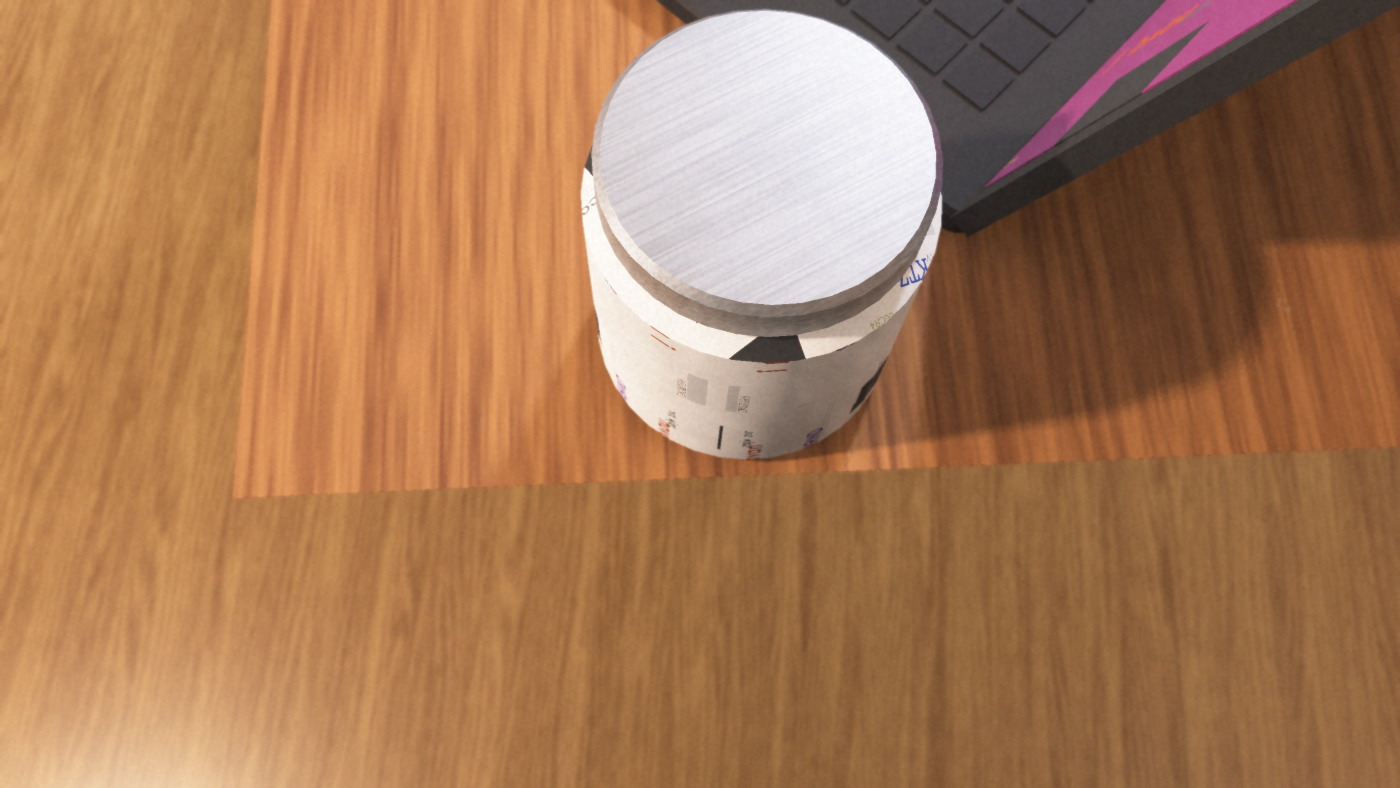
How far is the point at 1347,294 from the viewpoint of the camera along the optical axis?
0.381 metres

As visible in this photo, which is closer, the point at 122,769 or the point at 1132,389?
the point at 1132,389

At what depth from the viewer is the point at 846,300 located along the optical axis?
0.268 m

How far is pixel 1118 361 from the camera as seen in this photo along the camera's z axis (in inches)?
14.64

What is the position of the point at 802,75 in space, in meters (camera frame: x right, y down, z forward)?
(0.024, -0.073, 0.285)

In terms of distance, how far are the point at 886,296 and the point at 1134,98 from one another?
0.078m

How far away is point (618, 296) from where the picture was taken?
28.7cm

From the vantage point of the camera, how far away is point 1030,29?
396mm

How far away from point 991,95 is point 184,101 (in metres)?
1.252

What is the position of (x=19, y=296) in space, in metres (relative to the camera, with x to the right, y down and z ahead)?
(-0.728, -0.104, 1.324)

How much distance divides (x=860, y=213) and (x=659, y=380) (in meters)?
0.071

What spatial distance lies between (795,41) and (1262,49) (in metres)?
0.100

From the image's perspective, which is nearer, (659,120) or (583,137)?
(659,120)

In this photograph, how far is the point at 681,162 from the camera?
0.276 m

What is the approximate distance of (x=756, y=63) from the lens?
28.6cm

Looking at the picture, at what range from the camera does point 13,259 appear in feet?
4.393

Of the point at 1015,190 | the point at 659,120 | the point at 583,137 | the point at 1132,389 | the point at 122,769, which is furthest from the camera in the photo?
the point at 122,769

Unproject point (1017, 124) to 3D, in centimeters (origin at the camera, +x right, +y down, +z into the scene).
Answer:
(9.9, -8.4, 38.5)

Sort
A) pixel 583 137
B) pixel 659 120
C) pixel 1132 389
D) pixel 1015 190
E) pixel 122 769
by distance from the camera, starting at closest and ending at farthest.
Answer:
pixel 659 120 < pixel 1015 190 < pixel 1132 389 < pixel 583 137 < pixel 122 769

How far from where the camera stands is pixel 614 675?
1.203 metres

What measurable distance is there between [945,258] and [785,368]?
0.117 m

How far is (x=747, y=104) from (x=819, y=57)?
0.021 m

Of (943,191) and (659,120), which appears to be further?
(943,191)
